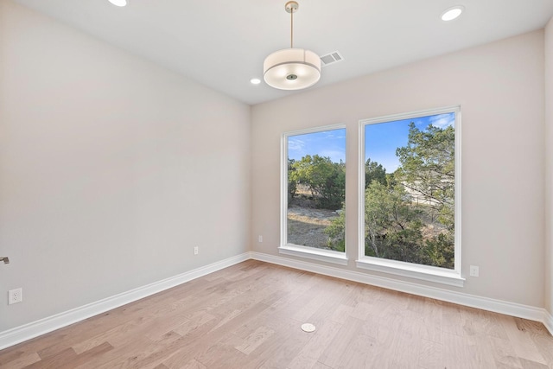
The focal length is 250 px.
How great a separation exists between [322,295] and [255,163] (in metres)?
2.61

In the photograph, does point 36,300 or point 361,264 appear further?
point 361,264

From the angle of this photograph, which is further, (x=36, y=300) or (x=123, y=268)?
(x=123, y=268)

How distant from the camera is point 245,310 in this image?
2709 millimetres

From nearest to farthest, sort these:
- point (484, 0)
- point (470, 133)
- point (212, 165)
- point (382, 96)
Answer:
point (484, 0) → point (470, 133) → point (382, 96) → point (212, 165)

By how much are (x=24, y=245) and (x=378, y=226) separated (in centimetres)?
391

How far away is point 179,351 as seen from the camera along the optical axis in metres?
2.04

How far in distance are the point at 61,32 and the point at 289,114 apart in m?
2.98

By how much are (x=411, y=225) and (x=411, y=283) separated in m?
0.75

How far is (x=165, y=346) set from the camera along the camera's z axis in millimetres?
2098

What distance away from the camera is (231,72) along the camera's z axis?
3.42 meters

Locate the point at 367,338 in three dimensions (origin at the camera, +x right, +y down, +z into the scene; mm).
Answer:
(823, 1388, 2219)

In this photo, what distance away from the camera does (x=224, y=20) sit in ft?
7.83

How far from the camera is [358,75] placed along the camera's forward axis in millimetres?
3486

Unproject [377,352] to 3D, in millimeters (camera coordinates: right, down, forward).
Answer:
(834, 1389, 2037)

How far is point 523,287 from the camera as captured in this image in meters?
2.54

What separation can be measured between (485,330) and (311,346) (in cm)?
169

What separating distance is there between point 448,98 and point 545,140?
984 mm

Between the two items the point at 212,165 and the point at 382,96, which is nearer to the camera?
the point at 382,96

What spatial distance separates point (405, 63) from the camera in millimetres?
3152

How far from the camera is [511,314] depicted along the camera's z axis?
8.48ft

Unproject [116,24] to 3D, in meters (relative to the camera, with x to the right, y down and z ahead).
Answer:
(-1.59, -1.59, 2.44)

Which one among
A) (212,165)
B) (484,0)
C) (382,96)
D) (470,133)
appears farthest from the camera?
(212,165)
